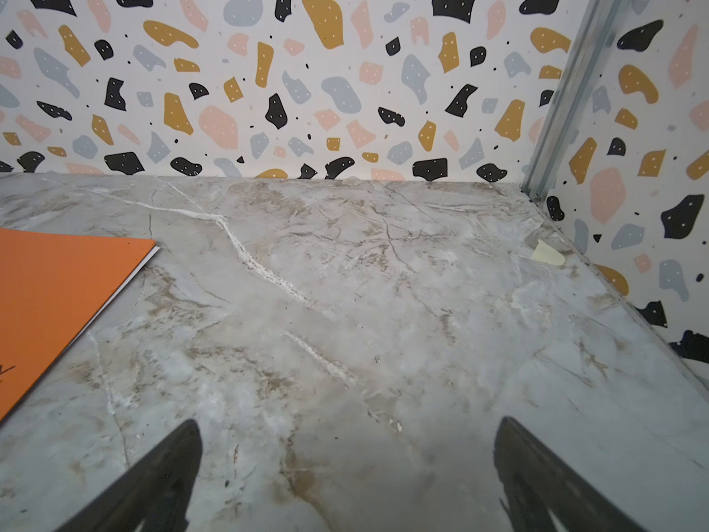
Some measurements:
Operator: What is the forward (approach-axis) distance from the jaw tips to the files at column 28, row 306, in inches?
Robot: 6 inches
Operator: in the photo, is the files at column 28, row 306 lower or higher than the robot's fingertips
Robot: higher
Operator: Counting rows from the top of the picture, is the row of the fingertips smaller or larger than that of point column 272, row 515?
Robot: smaller
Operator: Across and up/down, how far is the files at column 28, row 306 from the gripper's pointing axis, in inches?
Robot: left: 11 inches, down: 2 inches
